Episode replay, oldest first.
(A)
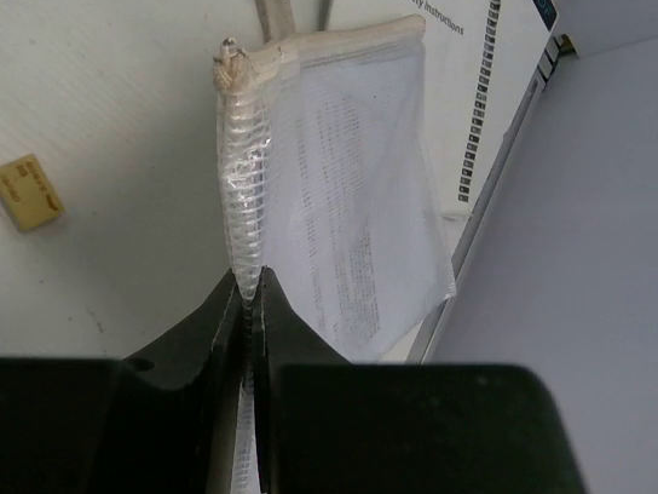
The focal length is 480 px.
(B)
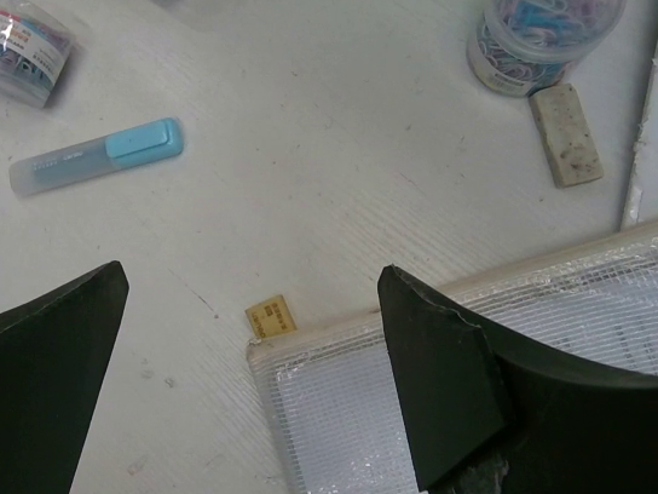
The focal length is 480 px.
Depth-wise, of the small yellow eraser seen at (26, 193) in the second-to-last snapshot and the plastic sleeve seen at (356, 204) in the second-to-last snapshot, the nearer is the small yellow eraser.
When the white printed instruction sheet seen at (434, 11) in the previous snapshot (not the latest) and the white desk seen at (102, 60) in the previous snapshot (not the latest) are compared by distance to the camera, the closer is the white desk.
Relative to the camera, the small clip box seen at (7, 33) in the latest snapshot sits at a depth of 28 cm.
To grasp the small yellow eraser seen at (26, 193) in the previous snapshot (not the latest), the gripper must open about 2 cm.
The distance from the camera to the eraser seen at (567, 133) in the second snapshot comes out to 25 cm.
